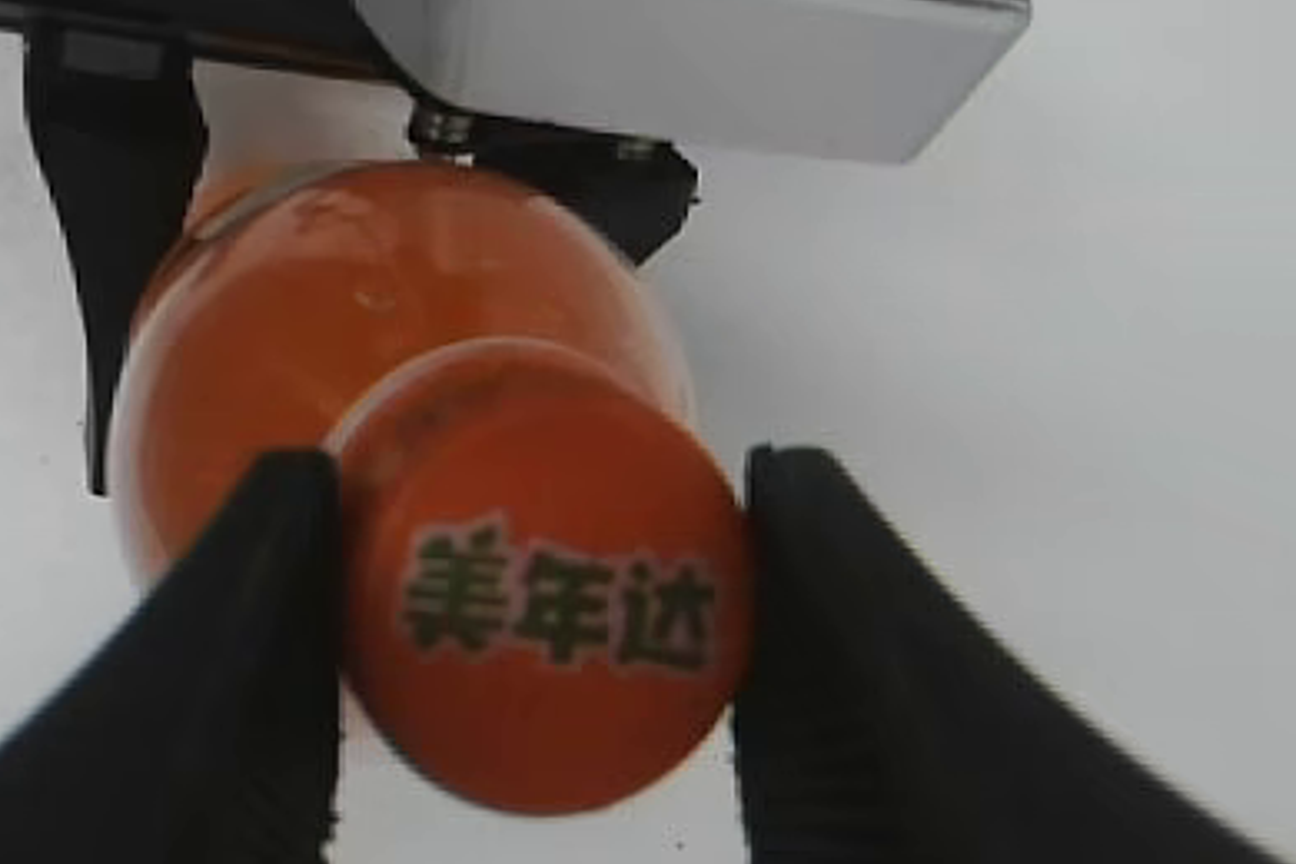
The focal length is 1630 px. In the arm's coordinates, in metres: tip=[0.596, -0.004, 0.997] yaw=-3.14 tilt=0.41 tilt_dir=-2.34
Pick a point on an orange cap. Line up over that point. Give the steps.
Orange cap: at (540, 616)
Going straight down, the gripper lands at: (547, 577)
Gap right in the image ≈ -0.005 m
Gap up in the image ≈ 0.003 m
Image right, in the arm's axes = (cos(yaw), sin(yaw)) = (cos(-3.14), sin(-3.14)) = (-1.000, -0.002)
Image up, in the arm's axes = (-sin(yaw), cos(yaw)) = (0.002, -1.000)
Move = gap right × image right + gap up × image up = -0.005 × (-1.000, -0.002) + 0.003 × (0.002, -1.000) = (0.005, -0.003) m
Target = tip + move = (0.596, -0.004) + (0.005, -0.003) = (0.601, -0.007) m
Distance to move = √(0.005² + (-0.003)²) = 0.006 m
Lined up to begin with (within 0.02 m)? 0.006 < 0.02, so yes
